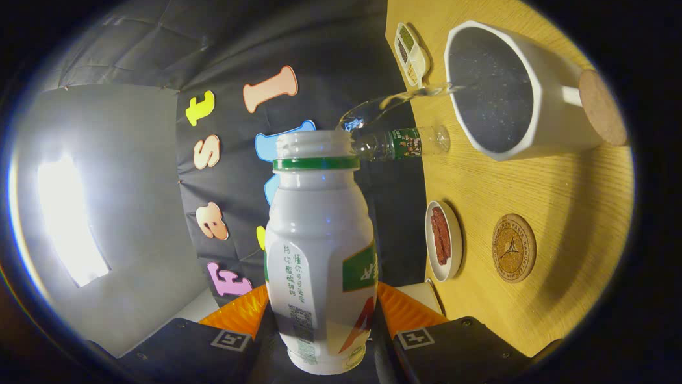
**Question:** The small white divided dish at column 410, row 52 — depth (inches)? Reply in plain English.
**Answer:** About 14.3 inches.

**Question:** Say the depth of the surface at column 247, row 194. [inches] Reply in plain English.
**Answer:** It's about 36.3 inches away.

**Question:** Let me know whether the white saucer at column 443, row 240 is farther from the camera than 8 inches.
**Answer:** Yes.

